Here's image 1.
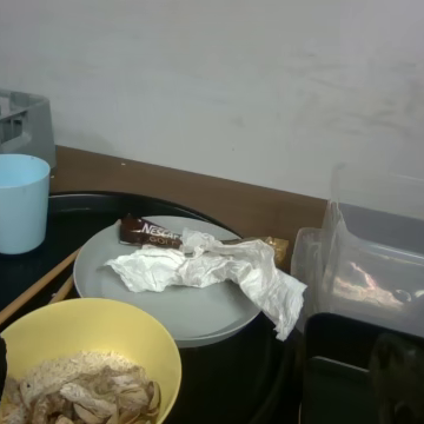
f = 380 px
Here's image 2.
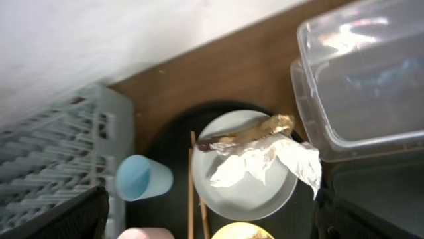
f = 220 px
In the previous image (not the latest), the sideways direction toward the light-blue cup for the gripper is left.
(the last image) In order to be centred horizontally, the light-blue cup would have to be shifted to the right.
